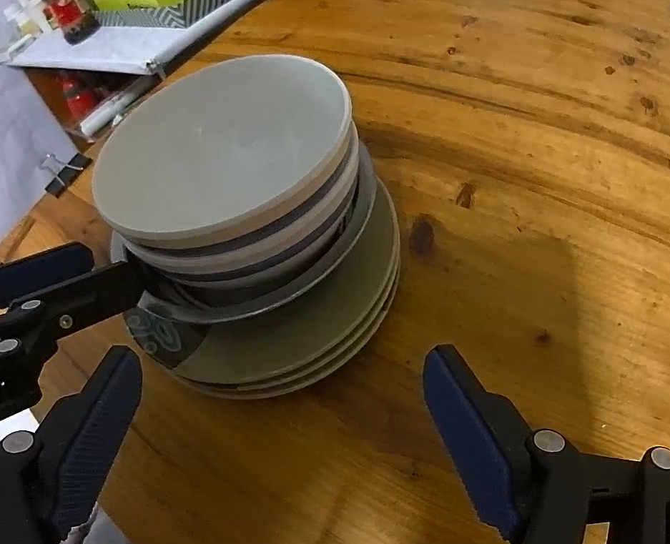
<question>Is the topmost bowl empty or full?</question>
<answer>The topmost bowl is empty.</answer>
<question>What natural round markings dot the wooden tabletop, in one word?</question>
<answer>Knots</answer>
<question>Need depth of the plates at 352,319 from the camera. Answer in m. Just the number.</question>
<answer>0.183</answer>
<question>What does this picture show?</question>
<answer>A stack of bowls and plates sits on a wooden table, with dark gripper fingers reaching in from the edges of the view.</answer>
